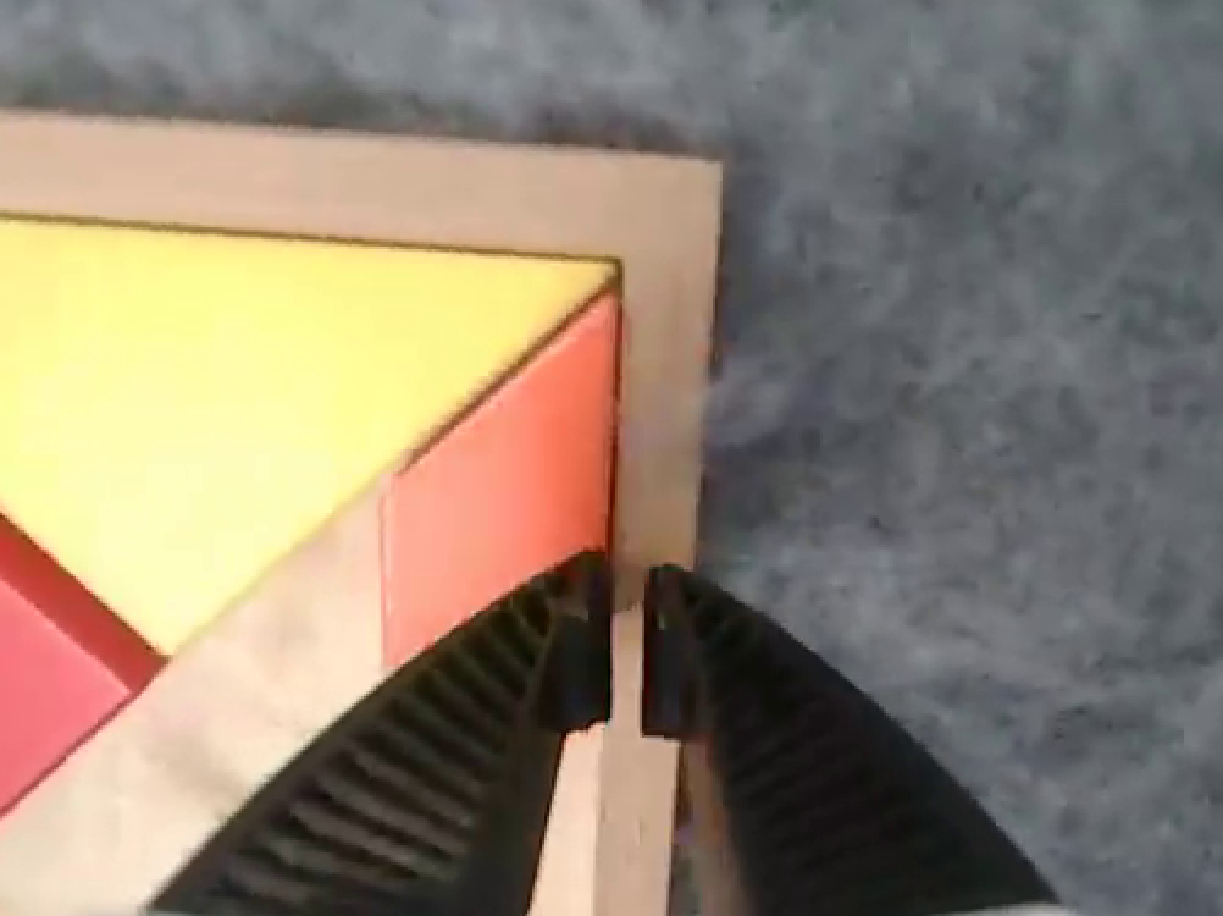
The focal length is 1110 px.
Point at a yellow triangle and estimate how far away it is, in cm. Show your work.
Position in the image: (164, 401)
Edge pixels: (230, 601), (256, 241)
Size in the image = √((256 − 230)² + (601 − 241)²) = 361 px
True size ≈ 4.3 cm
Distance = focal length × true size / size in the image = 1110 × 4.3 / 361 = 13.2 cm
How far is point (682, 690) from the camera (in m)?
0.11
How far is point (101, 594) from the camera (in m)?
0.13
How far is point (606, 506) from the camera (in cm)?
12.5
